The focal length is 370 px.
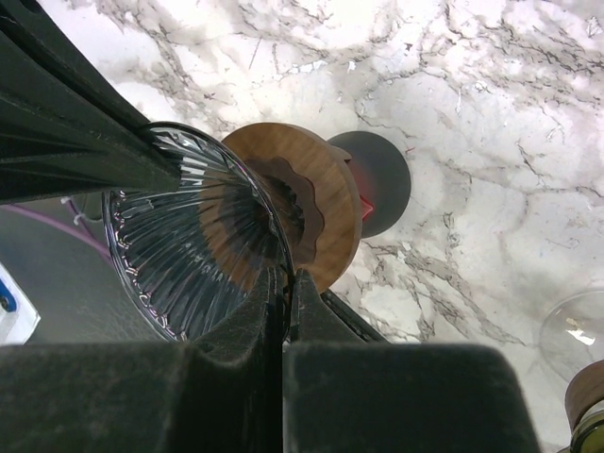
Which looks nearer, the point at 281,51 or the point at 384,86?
the point at 384,86

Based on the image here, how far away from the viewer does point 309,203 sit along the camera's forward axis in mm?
187

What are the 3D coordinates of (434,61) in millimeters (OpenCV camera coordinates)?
(98, -126, 276)

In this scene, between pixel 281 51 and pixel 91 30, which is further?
pixel 91 30

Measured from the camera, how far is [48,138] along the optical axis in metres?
0.13

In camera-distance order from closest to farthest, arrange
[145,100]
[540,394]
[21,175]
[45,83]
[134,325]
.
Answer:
[45,83] < [21,175] < [540,394] < [145,100] < [134,325]

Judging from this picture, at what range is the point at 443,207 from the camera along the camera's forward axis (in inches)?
11.70

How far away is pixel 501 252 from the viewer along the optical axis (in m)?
0.28

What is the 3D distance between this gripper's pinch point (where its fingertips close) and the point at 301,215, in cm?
5.1

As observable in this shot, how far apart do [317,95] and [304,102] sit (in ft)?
0.05

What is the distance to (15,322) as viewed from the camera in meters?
0.67

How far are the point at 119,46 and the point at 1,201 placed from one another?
0.36 m

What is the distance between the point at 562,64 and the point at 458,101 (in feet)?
0.22

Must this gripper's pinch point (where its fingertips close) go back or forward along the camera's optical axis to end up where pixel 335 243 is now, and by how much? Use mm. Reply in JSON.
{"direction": "forward", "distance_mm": 37}

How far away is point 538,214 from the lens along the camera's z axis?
268 millimetres

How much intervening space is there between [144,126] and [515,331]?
30.1 cm

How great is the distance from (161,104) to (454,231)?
0.33m

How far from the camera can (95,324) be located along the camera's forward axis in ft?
1.84

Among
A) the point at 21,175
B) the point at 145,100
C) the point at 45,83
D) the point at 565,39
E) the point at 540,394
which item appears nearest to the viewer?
the point at 45,83

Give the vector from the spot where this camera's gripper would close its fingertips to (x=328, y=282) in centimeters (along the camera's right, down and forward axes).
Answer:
(1.8, 0.8, 4.4)

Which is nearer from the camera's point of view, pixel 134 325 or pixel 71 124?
pixel 71 124

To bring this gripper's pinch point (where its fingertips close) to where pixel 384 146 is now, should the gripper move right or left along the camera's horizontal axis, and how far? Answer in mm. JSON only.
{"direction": "right", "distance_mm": 71}

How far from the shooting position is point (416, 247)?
31.4 centimetres

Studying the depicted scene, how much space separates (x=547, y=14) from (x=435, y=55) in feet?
0.23

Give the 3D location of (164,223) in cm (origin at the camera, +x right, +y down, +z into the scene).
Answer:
(-7.1, -0.3, 18.8)

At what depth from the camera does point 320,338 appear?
0.08m

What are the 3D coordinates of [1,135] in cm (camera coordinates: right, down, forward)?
(-10.4, -3.2, 12.5)
